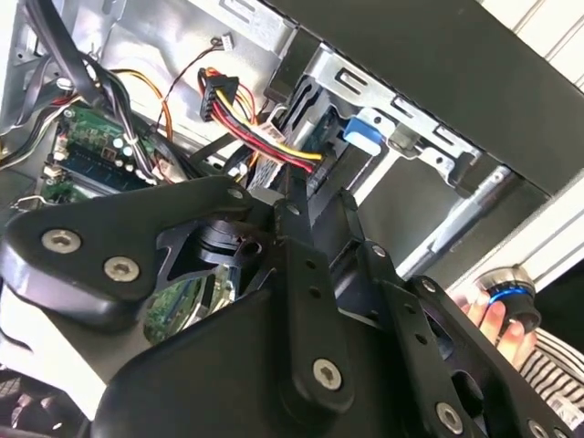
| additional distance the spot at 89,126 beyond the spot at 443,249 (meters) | 0.122 |
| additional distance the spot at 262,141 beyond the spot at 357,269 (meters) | 0.055 |
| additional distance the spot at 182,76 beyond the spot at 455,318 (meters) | 0.186 |
